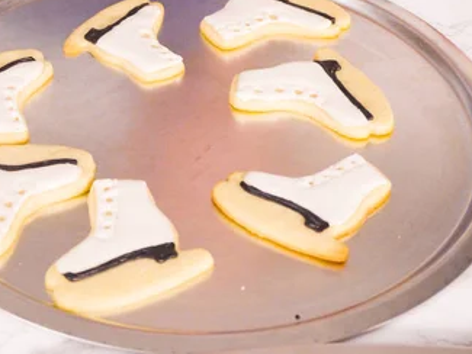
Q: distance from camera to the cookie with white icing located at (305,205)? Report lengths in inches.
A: ~31.5 in
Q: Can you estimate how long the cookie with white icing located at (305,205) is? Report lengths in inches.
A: ~3.5 in
